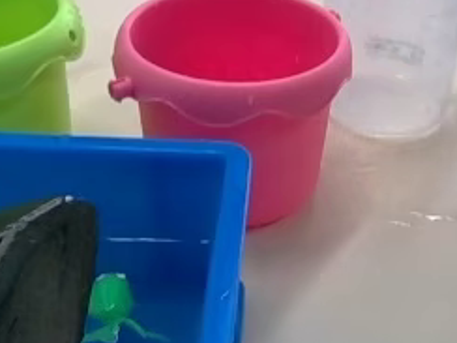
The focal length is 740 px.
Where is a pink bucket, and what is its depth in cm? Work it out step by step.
Position in the image: (238, 89)
Edges: (113, 60), (326, 128)
Apparent size = sqrt((326 - 113)**2 + (128 - 60)**2) = 224 px
Physical size ~ 9.9 cm
Distance from the camera = focal length * physical size / apparent size = 740 * 9.9 / 224 = 32.7 cm
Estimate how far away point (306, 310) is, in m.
0.337
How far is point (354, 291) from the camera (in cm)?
35.0
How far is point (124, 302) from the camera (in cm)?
30.7
